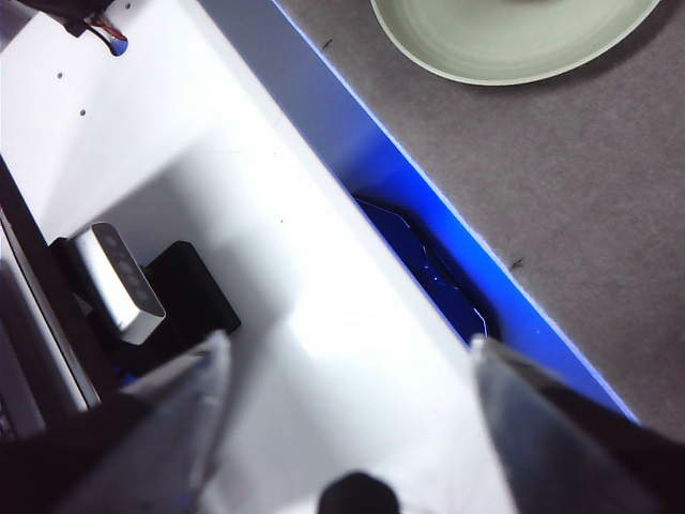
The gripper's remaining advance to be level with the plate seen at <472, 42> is 10 in.
